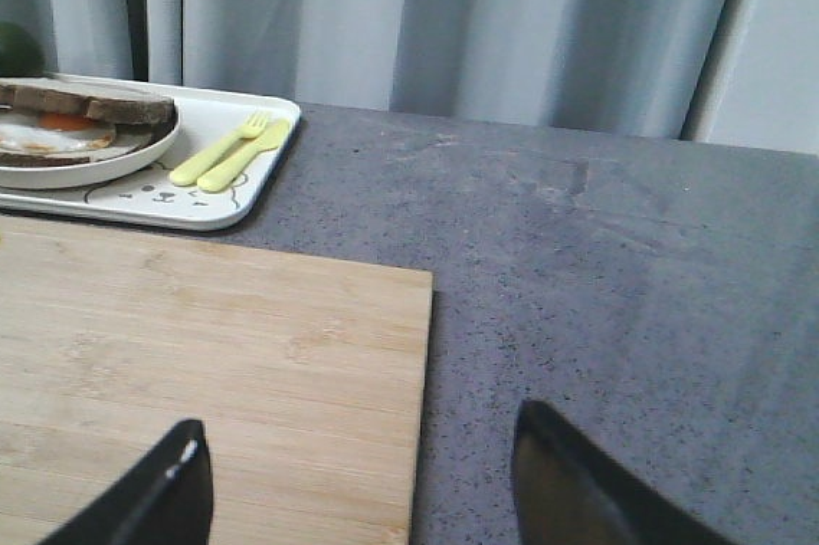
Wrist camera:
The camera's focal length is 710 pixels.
Compute the lateral displacement of the cutting board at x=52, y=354 from the center of the fingertips. In centimeters, please.
left 15.6 cm
Robot, how far forward along the approach axis is the cutting board from your fingertips in centimeters?
22.1 cm
